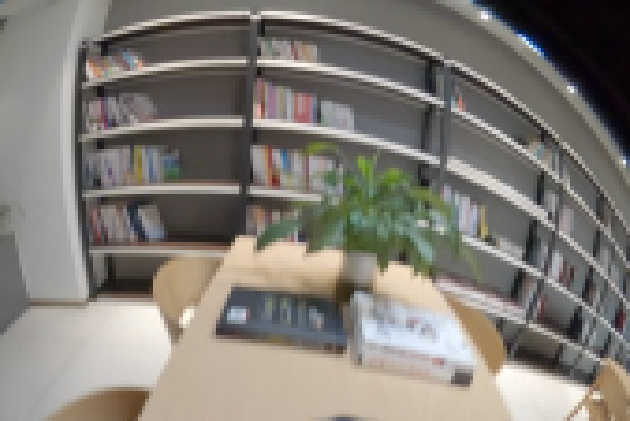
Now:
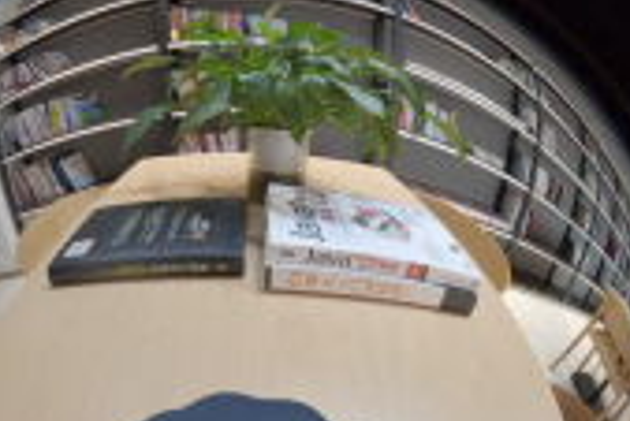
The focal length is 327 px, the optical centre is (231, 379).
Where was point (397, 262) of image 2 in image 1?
[428, 356]
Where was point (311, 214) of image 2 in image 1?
[382, 320]
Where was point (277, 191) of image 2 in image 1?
[361, 300]
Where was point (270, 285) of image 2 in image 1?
[361, 363]
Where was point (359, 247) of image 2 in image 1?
[409, 345]
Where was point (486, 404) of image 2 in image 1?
out of view
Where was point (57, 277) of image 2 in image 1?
[223, 334]
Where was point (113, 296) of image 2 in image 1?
[267, 354]
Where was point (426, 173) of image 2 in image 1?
[455, 263]
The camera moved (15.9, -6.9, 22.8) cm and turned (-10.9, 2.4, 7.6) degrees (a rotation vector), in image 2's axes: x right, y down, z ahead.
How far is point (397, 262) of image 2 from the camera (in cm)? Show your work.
Match in image 1: (428, 356)
Lens distortion: too large to triangulate
Estimated depth: about 30.0 cm
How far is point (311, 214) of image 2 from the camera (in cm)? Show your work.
Match in image 1: (382, 320)
Lens distortion: too large to triangulate
Estimated depth: about 35.5 cm
